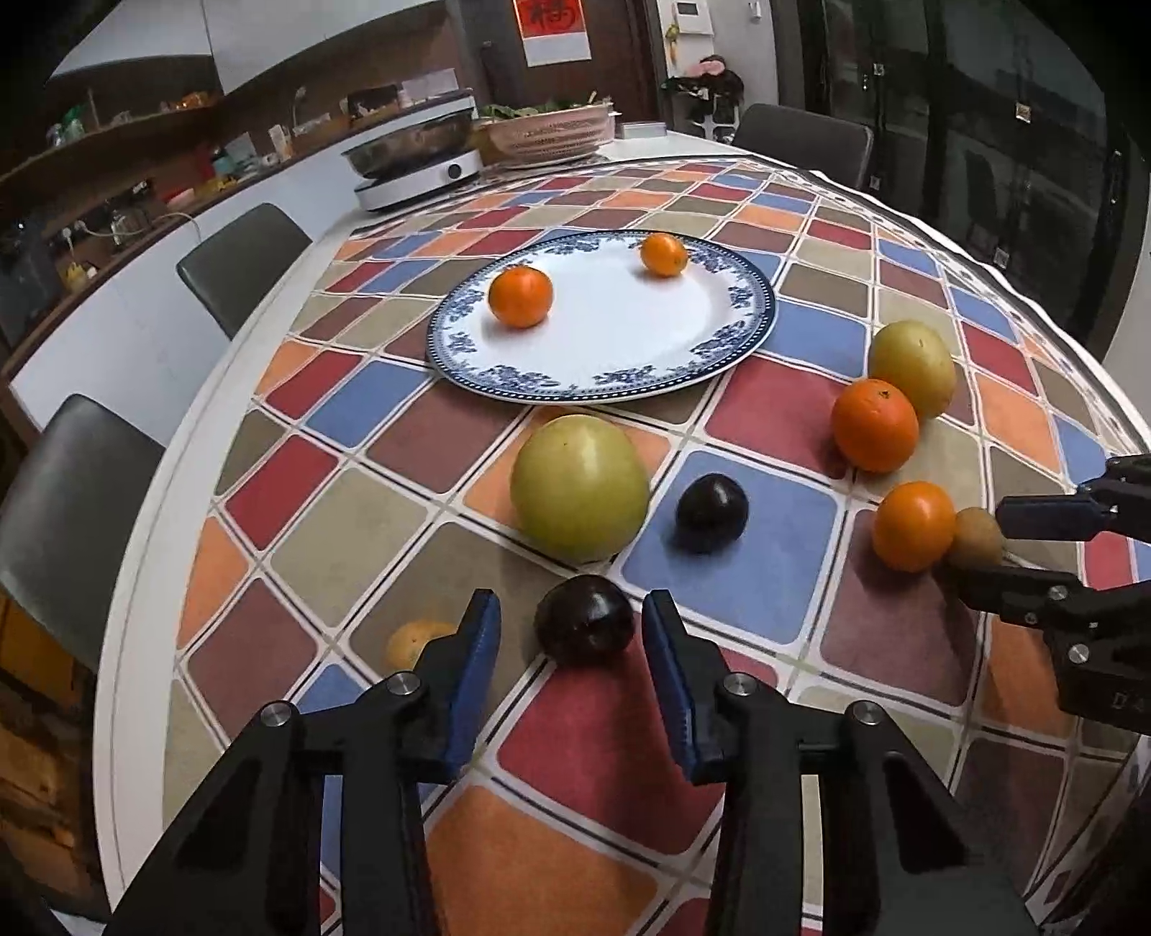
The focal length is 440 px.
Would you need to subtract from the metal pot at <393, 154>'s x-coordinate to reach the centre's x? no
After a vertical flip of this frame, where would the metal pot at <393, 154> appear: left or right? left
